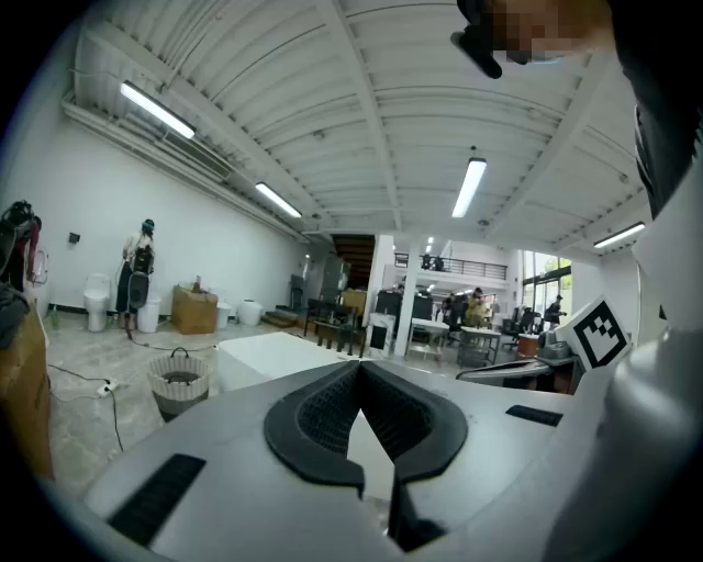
How much more distant than the spot at pixel [482, 198] is the spot at pixel [233, 256]? (Unit: m) Format: JSON

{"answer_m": 1.03}

How much more distant than the spot at pixel [381, 228] is the spot at pixel [280, 256]? (Unit: m) Format: JSON

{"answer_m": 0.83}

How much more distant than the spot at pixel [417, 177] is the spot at pixel [357, 270]? (Unit: m) Format: JSON

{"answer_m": 3.03}

Would you say the spot at pixel [313, 355] sits under 1.7 m away from the camera? Format: JSON

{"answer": true}

How far from the spot at pixel [482, 198] is the spot at pixel [417, 177]? (Unit: m) Format: JSON

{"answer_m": 1.16}

I need the actual distance from the spot at pixel [313, 355] to the spot at pixel [233, 256], not the on-screen one. (Unit: m) Format: JSON

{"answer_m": 3.22}

